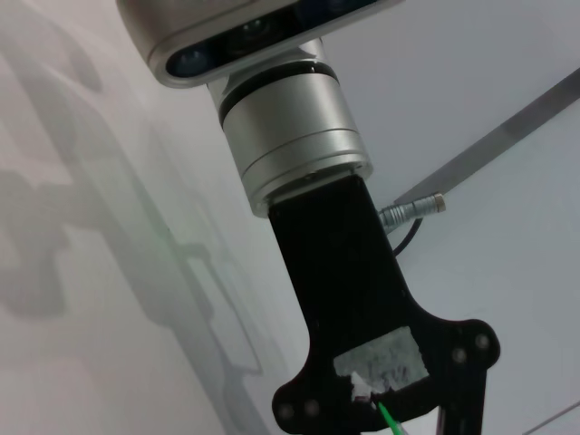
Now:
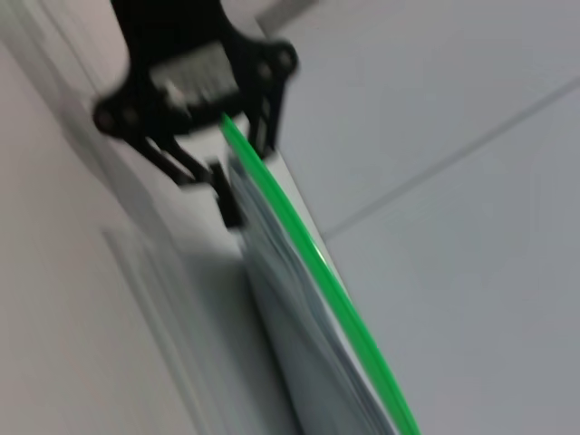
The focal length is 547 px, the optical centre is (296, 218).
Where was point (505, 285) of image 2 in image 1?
out of view
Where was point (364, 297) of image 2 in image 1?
out of view
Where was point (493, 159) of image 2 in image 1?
out of view
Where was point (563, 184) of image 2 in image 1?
out of view
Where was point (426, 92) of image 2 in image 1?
out of view
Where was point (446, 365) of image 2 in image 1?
out of view
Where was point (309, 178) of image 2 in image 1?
hidden
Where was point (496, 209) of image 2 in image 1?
out of view
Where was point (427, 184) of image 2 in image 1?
out of view
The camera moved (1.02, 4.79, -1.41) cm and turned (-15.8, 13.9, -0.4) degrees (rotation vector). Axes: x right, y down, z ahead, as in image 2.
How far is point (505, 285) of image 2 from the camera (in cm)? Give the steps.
Match in image 1: out of view, so can't triangulate
Depth by eye: about 53.3 cm
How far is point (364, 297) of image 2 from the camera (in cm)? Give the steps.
Match in image 1: out of view, so can't triangulate
Depth by eye: about 60.8 cm
